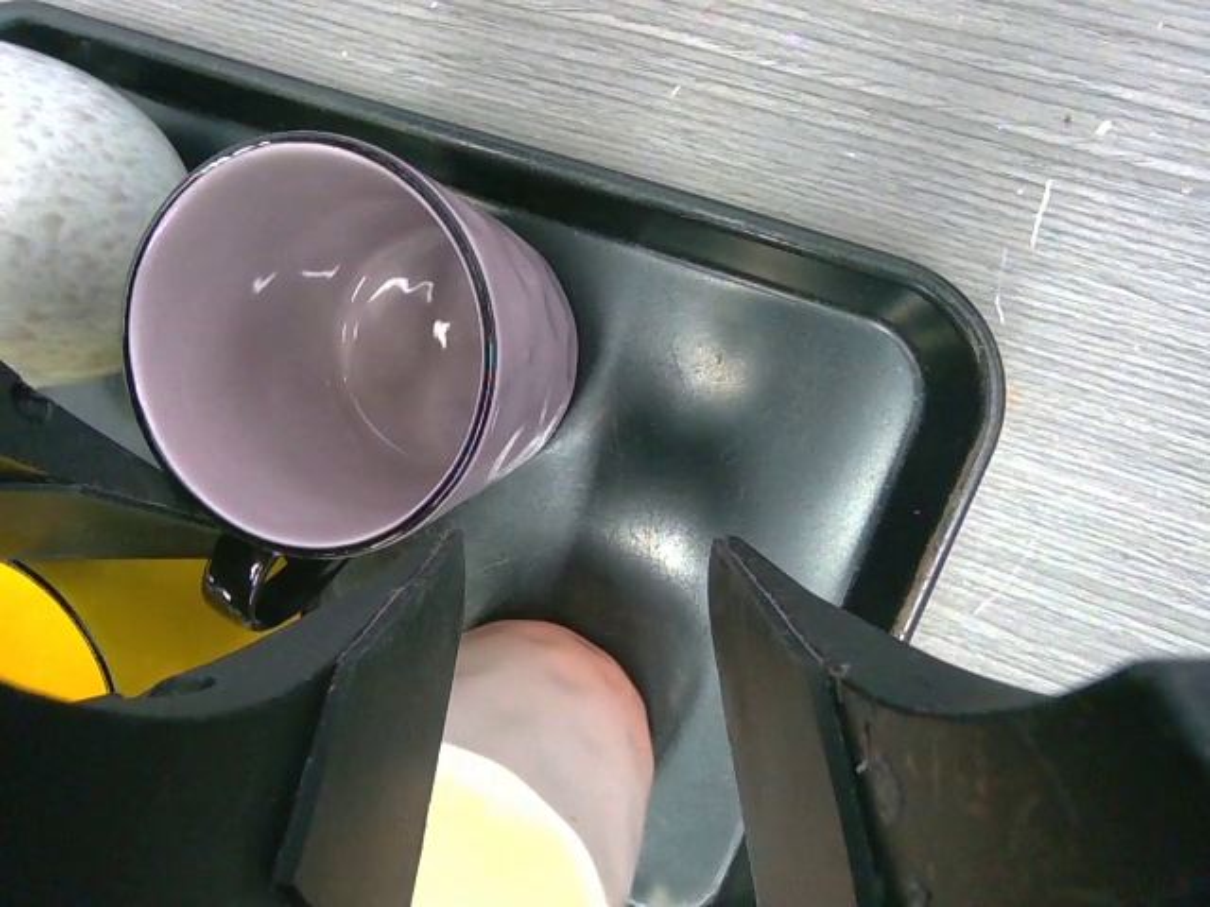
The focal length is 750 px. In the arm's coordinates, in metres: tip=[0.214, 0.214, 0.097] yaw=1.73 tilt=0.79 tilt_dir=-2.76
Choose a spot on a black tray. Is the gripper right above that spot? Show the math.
Black tray: at (791, 388)
Where the gripper would land: (649, 491)
Gap right in the image ≈ 0.043 m
Gap up in the image ≈ 0.032 m
Image right, in the arm's axes = (cos(yaw), sin(yaw)) = (cos(1.73), sin(1.73)) = (-0.159, 0.987)
Image up, in the arm's axes = (-sin(yaw), cos(yaw)) = (-0.987, -0.159)
Move = gap right × image right + gap up × image up = 0.043 × (-0.159, 0.987) + 0.032 × (-0.987, -0.159) = (-0.038, 0.037) m
New position = tip + move = (0.214, 0.214) + (-0.038, 0.037) = (0.176, 0.251) m
Length of the move = √((-0.038)² + 0.037²) = 0.053 m
Lined up (within 0.02 m)? 0.053 ≥ 0.02, so no
